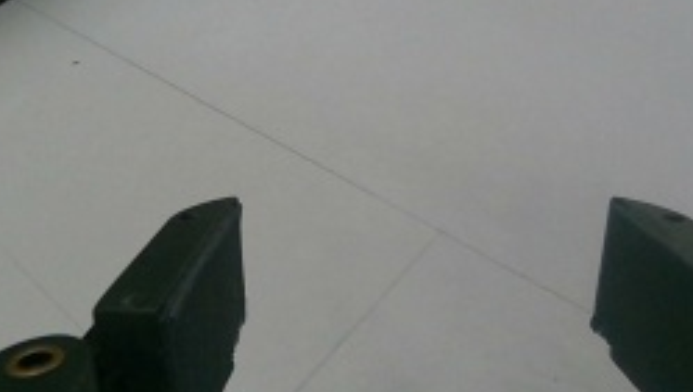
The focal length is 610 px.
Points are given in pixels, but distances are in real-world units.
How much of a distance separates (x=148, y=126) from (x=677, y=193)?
194 mm

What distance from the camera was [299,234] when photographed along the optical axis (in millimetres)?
197

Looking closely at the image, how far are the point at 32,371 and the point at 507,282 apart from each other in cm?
13.4

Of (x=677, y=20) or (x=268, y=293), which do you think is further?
(x=677, y=20)

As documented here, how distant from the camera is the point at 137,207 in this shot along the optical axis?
0.217 meters

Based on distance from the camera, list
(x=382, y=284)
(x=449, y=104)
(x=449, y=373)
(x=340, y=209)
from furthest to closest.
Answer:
(x=449, y=104)
(x=340, y=209)
(x=382, y=284)
(x=449, y=373)

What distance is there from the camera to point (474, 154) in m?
0.208

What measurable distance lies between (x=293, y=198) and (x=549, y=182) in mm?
85

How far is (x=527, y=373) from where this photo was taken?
154mm

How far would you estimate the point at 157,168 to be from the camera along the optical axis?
22.8cm

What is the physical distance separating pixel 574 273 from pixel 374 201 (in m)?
0.067

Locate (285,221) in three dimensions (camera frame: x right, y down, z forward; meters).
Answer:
(-0.020, 0.008, 0.202)

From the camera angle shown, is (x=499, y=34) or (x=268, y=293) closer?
(x=268, y=293)

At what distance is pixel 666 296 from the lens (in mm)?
81

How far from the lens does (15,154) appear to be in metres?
0.247

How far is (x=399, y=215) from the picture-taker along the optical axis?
0.195m

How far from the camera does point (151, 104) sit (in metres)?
0.255

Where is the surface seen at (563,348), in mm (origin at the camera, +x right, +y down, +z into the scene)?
(57, 41, 157)

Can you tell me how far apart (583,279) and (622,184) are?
1.53 inches

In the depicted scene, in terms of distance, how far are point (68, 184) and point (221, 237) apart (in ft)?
0.544

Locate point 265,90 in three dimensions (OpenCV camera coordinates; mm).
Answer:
(-33, -43, 249)

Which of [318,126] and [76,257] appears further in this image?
[318,126]

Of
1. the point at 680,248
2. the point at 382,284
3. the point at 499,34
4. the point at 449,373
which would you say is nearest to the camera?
the point at 680,248
